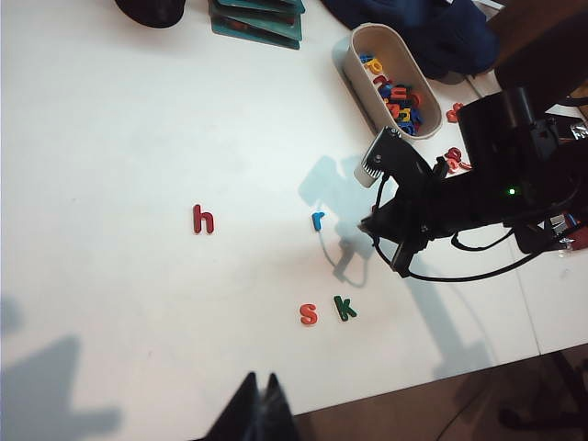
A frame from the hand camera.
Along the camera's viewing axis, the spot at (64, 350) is 36.8 cm out.
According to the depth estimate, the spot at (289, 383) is 44.9 cm from the camera.
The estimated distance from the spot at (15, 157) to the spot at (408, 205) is 38.9 cm.
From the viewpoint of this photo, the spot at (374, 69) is 66.0 cm away.
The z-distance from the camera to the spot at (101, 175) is 42.8 cm.
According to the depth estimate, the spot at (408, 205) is 44.0 cm from the camera.
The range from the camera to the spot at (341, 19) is 66.6 cm.
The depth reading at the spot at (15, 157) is 39.7 cm.
